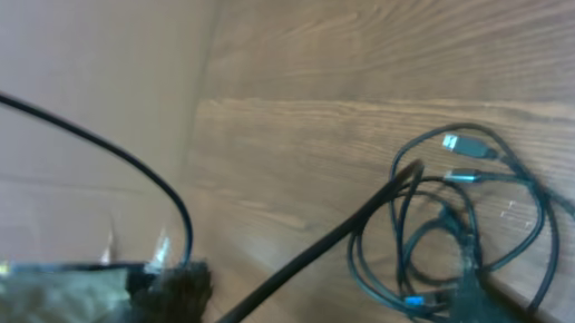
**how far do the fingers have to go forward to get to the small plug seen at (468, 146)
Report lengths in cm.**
22.3

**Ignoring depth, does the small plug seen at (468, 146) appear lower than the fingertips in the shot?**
no

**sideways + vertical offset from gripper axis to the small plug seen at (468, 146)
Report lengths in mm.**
117 to the right, 60 down

